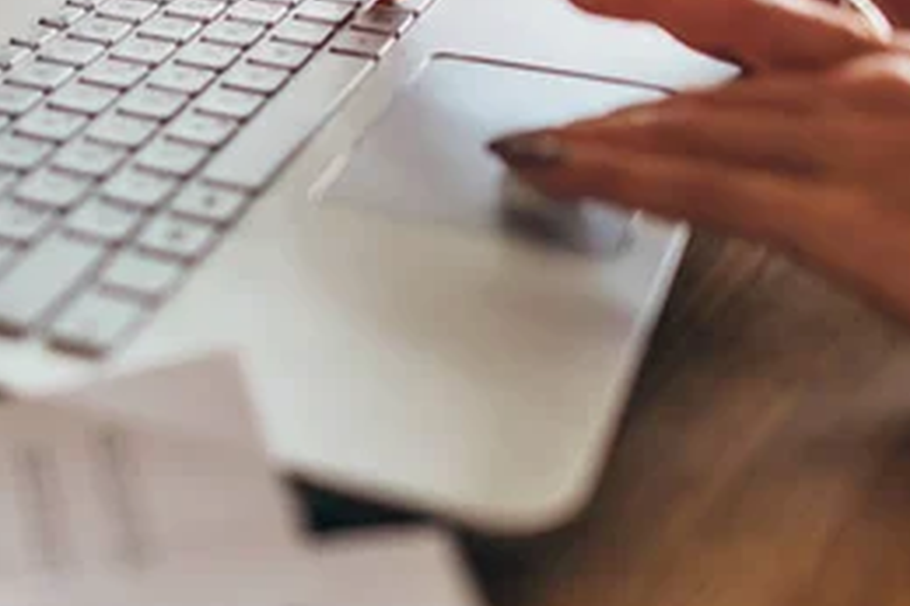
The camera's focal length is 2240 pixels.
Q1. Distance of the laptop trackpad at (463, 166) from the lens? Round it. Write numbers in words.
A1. Sixty-eight centimetres

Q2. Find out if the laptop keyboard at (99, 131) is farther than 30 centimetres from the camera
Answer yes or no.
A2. Yes

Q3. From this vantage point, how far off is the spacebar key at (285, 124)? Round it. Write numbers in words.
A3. Seventy centimetres

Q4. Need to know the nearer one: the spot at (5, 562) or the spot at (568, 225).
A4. The spot at (5, 562)

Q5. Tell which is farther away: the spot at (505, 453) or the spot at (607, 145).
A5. The spot at (607, 145)

